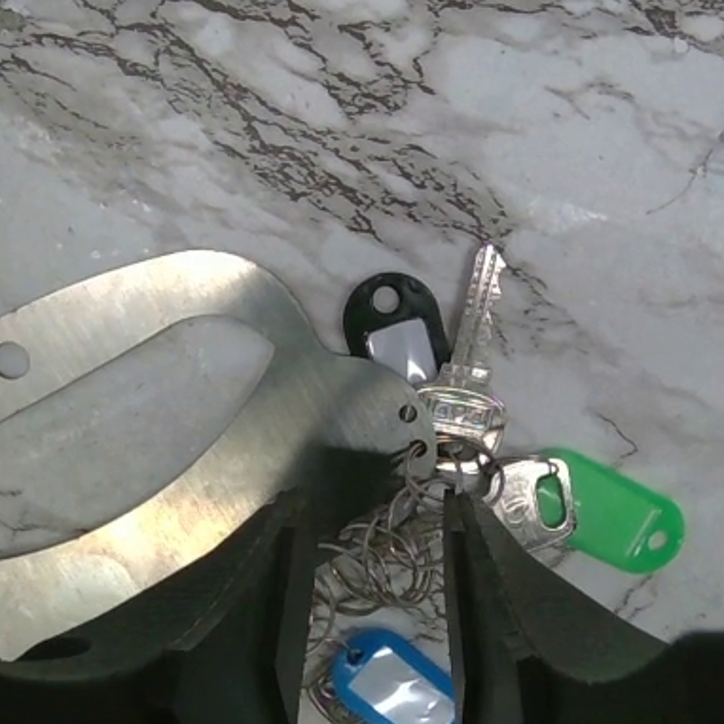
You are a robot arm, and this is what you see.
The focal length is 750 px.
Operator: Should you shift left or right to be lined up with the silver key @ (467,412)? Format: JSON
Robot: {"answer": "right"}
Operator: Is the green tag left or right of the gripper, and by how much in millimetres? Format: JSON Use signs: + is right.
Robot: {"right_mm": 62}
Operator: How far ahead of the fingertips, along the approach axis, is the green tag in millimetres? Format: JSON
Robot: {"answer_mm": 19}
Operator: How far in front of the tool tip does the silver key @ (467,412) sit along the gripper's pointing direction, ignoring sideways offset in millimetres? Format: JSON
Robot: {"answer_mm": 34}
